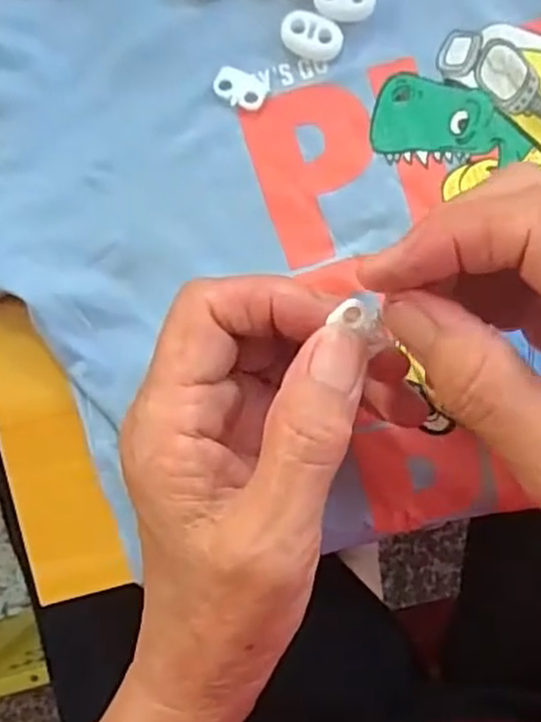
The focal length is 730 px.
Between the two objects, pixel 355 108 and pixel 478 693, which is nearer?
pixel 355 108

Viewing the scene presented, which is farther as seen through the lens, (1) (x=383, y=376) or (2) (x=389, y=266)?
(1) (x=383, y=376)

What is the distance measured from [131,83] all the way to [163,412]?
0.144 metres

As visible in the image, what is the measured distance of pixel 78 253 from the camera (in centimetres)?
27.8

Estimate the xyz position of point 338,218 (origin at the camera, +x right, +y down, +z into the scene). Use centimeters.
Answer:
(2.6, -5.2, 27.9)

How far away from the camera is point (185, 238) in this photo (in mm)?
281

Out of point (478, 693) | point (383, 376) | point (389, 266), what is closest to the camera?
point (389, 266)

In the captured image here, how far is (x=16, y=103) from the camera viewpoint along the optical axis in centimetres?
29.0

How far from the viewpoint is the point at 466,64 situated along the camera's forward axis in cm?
28.1

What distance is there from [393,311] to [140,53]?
0.516ft

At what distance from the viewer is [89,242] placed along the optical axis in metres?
0.279

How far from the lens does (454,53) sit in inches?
11.10

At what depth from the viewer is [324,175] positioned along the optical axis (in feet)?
0.924

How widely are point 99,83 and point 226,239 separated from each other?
0.237ft

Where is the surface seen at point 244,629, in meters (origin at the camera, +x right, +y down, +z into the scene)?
(-0.007, 0.074, 0.198)

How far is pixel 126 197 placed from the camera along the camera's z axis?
284 millimetres

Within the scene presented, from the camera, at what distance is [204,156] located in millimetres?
286

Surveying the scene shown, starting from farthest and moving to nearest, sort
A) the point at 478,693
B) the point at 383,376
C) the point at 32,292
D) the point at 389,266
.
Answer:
the point at 478,693 → the point at 32,292 → the point at 383,376 → the point at 389,266

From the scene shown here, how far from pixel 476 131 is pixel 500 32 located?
36mm

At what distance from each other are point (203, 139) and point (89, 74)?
47 mm

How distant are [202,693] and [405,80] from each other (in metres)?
0.226

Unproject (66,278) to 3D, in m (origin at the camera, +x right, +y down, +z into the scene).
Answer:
(-0.070, -0.028, 0.274)

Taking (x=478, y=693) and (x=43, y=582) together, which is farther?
(x=478, y=693)
